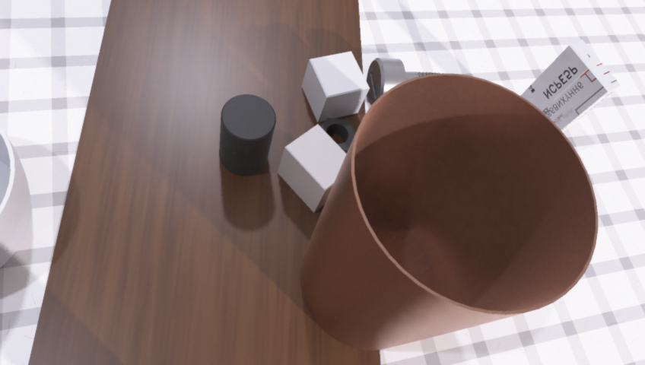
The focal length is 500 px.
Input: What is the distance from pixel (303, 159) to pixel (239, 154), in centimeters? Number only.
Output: 4
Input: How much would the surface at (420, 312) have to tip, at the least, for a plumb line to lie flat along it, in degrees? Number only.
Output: 2
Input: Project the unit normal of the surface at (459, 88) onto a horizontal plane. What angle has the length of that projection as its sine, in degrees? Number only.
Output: 88
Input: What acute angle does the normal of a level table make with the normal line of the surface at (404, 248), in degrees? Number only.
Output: 0
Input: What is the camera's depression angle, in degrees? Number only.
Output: 62
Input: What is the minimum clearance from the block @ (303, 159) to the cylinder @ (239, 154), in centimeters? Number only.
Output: 1
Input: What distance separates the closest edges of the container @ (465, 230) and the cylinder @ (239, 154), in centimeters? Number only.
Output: 6
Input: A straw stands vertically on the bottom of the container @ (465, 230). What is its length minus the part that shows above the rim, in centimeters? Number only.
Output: 15
